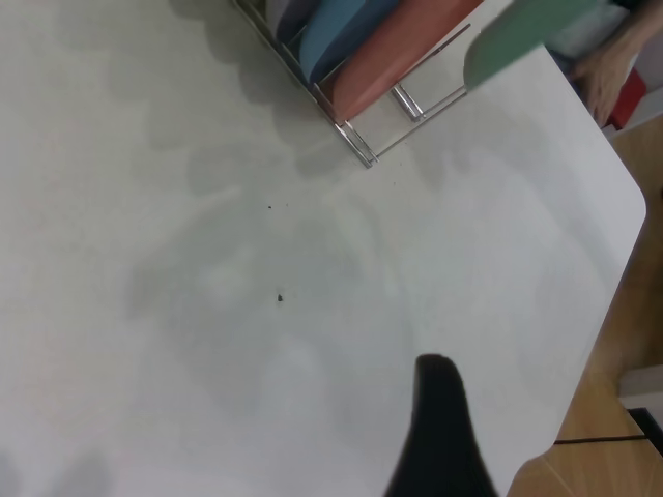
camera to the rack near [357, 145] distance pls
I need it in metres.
0.515 m.
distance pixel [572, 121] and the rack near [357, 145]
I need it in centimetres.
35.3 cm.
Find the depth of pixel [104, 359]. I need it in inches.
13.7 in.
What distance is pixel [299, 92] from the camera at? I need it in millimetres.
498 mm.
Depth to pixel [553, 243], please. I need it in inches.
25.4 in.
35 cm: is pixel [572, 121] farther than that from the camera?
Yes.
